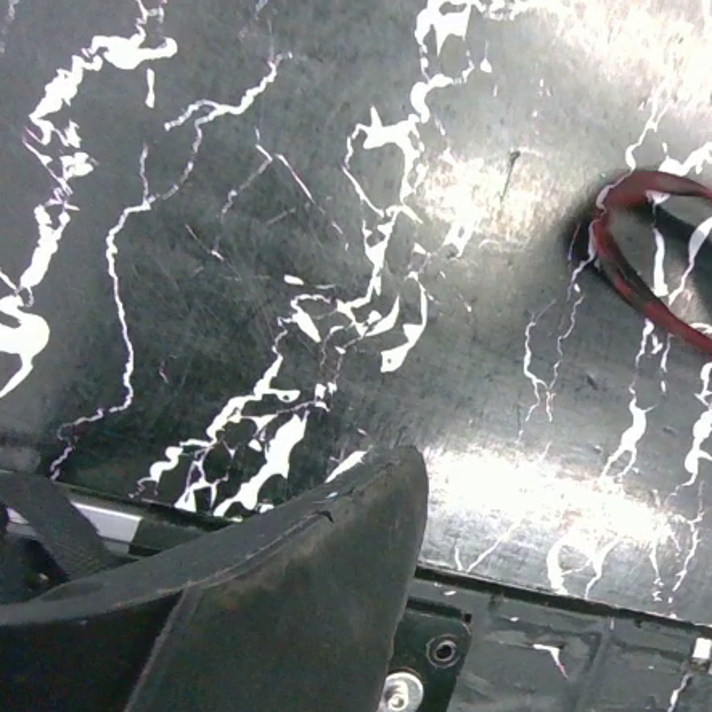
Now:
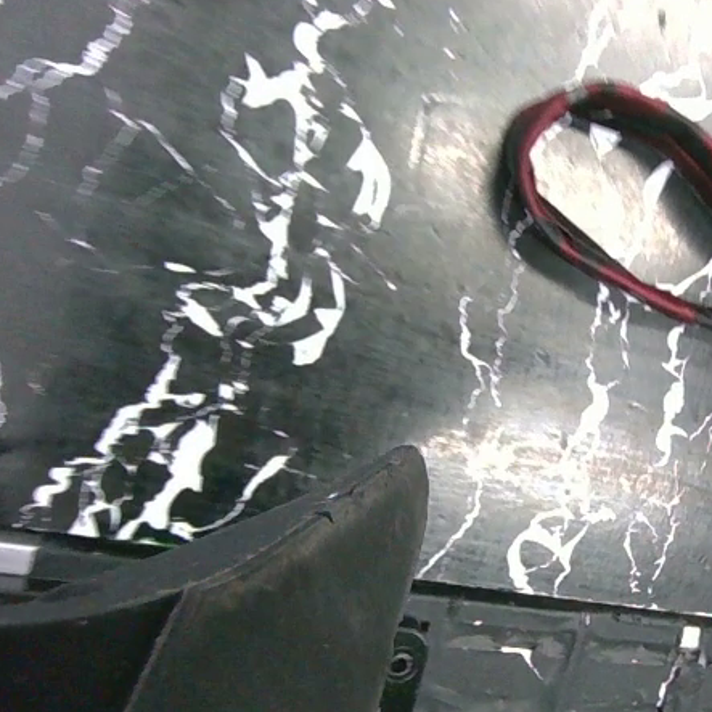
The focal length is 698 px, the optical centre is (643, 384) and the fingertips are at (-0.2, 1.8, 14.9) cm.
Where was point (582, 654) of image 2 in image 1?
[605, 657]
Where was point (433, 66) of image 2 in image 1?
[520, 123]
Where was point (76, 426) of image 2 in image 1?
[192, 412]
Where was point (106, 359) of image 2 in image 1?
[224, 354]
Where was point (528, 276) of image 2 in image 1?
[585, 308]
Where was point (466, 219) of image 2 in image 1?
[537, 254]
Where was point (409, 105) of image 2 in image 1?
[497, 154]
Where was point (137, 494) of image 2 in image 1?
[234, 476]
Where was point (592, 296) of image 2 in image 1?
[639, 330]
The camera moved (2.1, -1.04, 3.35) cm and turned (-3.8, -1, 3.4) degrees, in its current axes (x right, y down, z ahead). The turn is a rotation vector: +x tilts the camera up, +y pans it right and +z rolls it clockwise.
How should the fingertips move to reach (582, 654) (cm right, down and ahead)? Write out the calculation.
Same point in image 1: (605, 657)
Lens distortion: small
Without the rotation = (605, 657) rotated by (3.8, 1, -3.4) degrees = (632, 606)
Disparity in x = 632 - 582 = 50 px
Pixels from centre = 632 - 643 = -11 px
Depth = (focal length * move right - pixels from centre * move ahead) / disparity = (698 * 2.1 - (-11) * 3.35) / 50 = (1465.8 - (-36.85)) / 50 = 1502.65 / 50 = 30.1 cm
Right of the camera = (x - centre x) * depth / focal length = (582 - 643) * 30.1 / 698 = -2.6 cm
Down from the camera = (y - centre y) * depth / focal length = (654 - 384) * 30.1 / 698 = 11.6 cm
From the fingertips = (right, down, depth) - fingertips = (-2.6, 11.6, 30.1) - (-0.2, 1.8, 14.9) = (-2.4, 9.8, 15.2) cm
Would the fingertips close on that exact spot? no
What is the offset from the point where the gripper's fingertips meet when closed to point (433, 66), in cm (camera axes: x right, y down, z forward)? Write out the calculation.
Same point in image 1: (520, 123)
Lens distortion: small
Without the rotation = (520, 123) rotated by (3.8, 1, -3.4) degrees = (512, 77)
Disparity in x = 512 - 433 = 79 px
Pixels from centre = 512 - 643 = -131 px
Depth = (focal length * move right - pixels from centre * move ahead) / disparity = (698 * 2.1 - (-131) * 3.35) / 79 = (1465.8 - (-438.85)) / 79 = 1904.65 / 79 = 24.1 cm
Right of the camera = (x - centre x) * depth / focal length = (433 - 643) * 24.1 / 698 = -7.3 cm
Down from the camera = (y - centre y) * depth / focal length = (66 - 384) * 24.1 / 698 = -11.0 cm
From the fingertips = (right, down, depth) - fingertips = (-7.3, -11.0, 24.1) - (-0.2, 1.8, 14.9) = (-7.1, -12.8, 9.2) cm
Would the fingertips close on that exact spot? no
